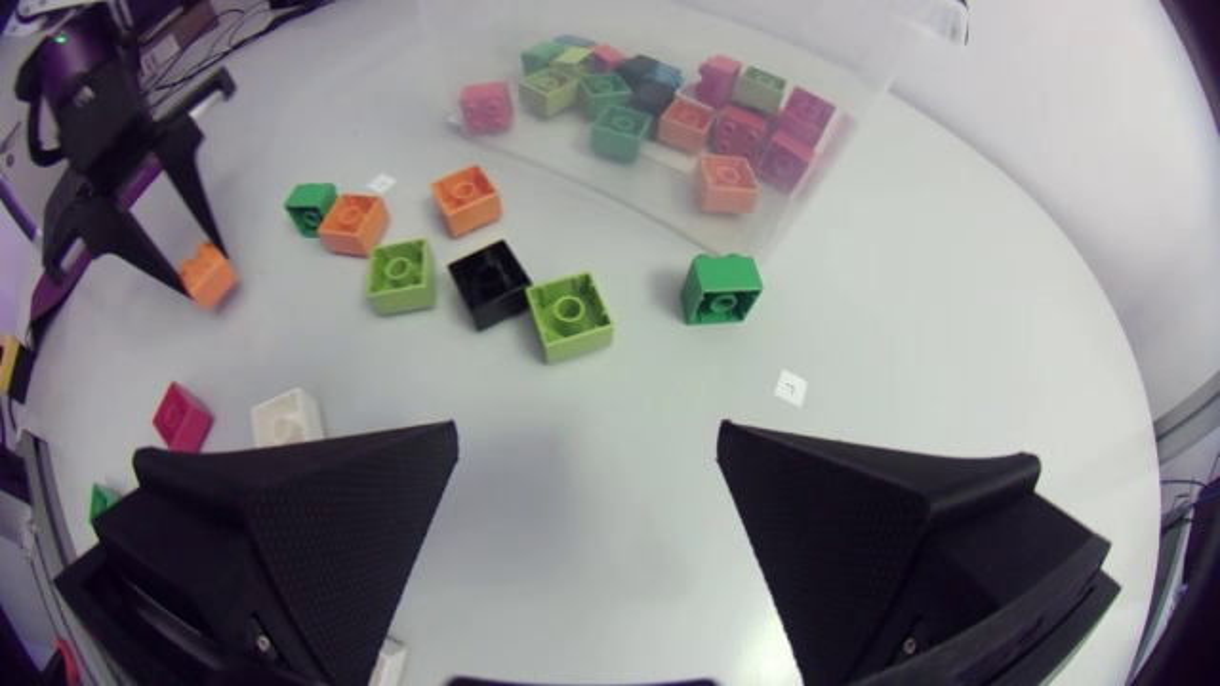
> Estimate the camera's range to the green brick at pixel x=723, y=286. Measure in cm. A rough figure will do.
19 cm or so.
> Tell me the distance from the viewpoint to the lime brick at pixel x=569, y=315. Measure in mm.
Approximately 202 mm.
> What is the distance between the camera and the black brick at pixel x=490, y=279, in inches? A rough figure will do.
Close to 8 in.
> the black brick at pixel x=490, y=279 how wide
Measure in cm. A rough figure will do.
Maybe 3 cm.
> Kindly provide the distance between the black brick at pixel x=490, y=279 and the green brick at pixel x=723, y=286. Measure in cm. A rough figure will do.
Estimated: 11 cm.
